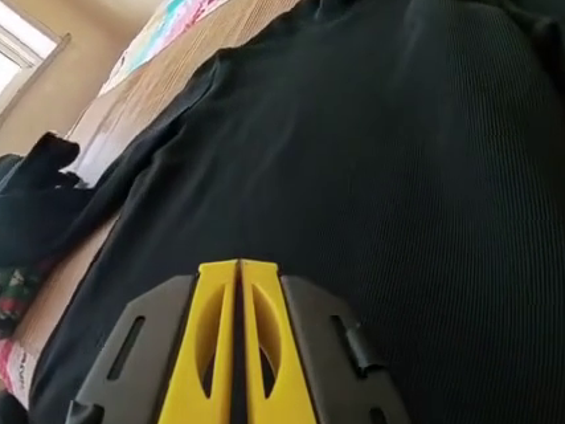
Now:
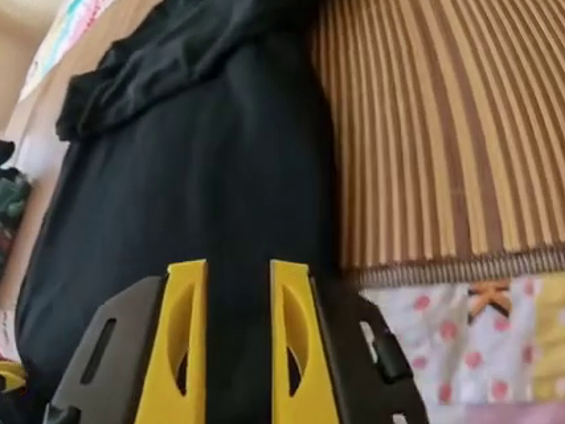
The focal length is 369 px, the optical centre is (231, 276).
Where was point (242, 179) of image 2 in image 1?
[455, 350]
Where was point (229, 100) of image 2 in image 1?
[426, 182]
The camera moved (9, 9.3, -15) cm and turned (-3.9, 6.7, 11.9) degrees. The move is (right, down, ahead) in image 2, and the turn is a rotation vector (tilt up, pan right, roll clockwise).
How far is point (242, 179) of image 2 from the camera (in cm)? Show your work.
Same point in image 1: (455, 350)
Lens distortion: too large to triangulate
Estimated depth ≈ 33.4 cm
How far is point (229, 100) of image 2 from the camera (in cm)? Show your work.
Same point in image 1: (426, 182)
Lens distortion: too large to triangulate
Estimated depth ≈ 38.1 cm
